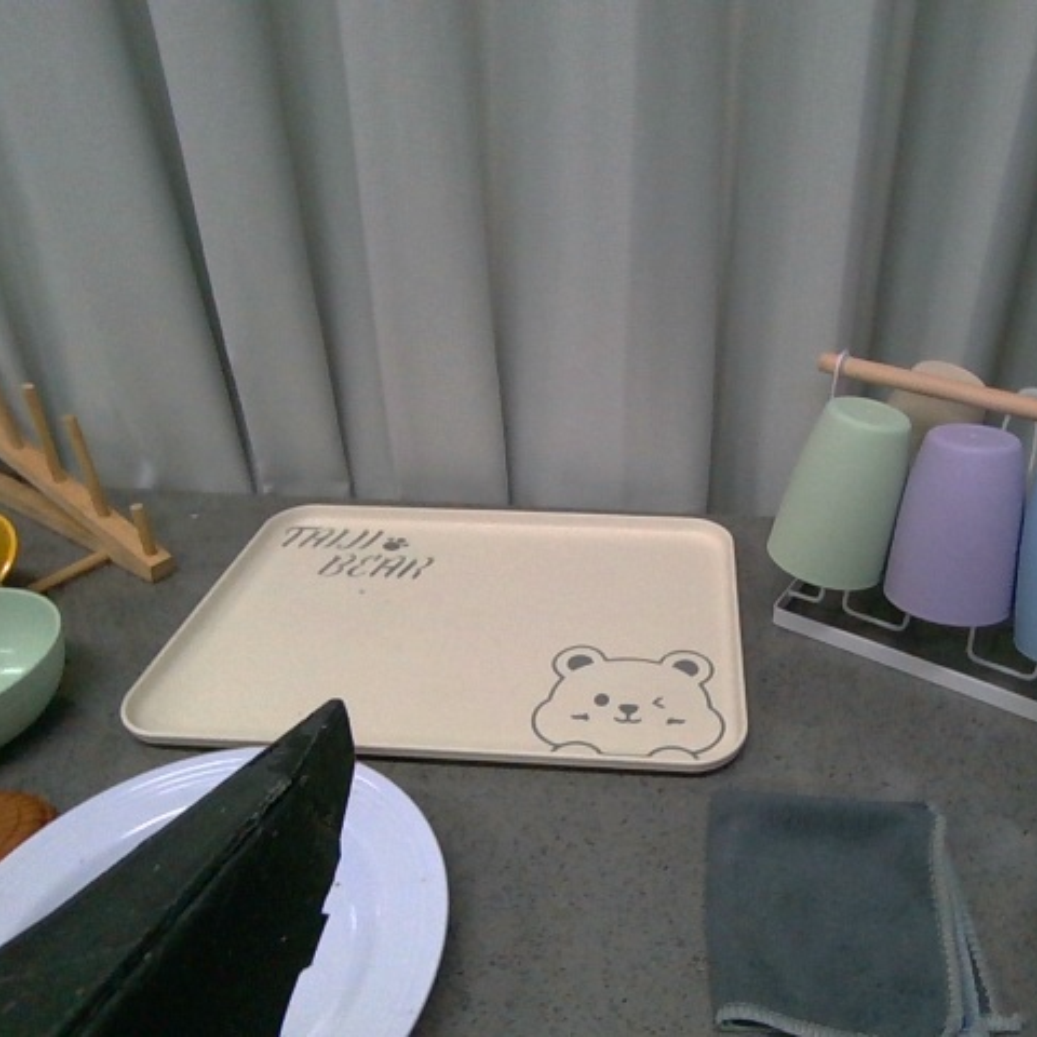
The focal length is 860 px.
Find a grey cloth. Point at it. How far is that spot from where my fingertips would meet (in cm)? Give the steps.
Where the fingertips would meet: pixel (686, 723), depth ≈ 10.0 cm
Grey cloth: pixel (835, 912), depth ≈ 40.0 cm
Forward = object depth - fingertip depth = 40.0 - 10.0 = 30.0 cm
Right of the fingertips ≈ 9.3 cm
Down from the fingertips ≈ 15.7 cm
Distance = √(forward² + right² + down²) = √(30.0² + 9.3² + 15.7²) = 35.1 cm
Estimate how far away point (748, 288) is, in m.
0.684
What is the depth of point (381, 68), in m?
0.567
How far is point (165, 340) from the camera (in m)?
0.692
